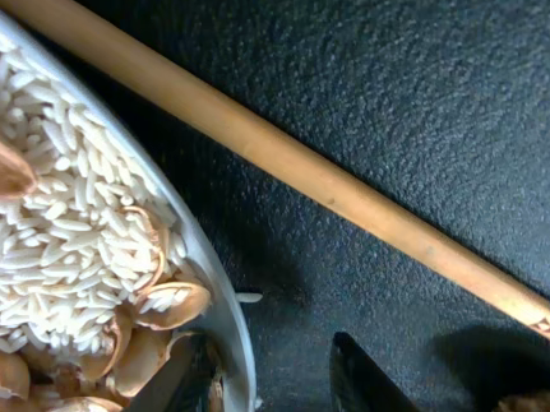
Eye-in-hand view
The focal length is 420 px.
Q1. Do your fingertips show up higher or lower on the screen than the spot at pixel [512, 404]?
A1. Higher.

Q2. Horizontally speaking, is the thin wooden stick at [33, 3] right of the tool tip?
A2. No.

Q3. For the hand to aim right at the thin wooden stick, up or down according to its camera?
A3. Up.

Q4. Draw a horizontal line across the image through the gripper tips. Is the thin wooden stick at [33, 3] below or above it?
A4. Above.

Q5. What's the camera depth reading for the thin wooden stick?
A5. 6.2cm.

